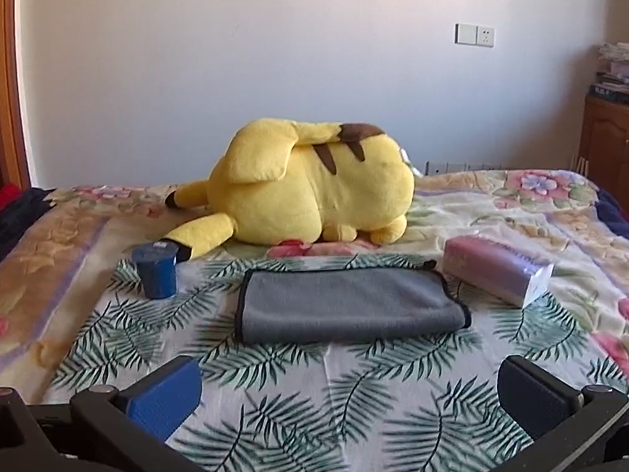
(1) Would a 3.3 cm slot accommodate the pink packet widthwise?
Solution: no
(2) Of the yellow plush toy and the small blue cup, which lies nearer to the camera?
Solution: the small blue cup
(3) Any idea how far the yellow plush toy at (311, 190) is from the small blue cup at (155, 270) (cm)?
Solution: approx. 32.2 cm
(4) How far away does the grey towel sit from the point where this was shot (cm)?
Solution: approx. 59.5 cm
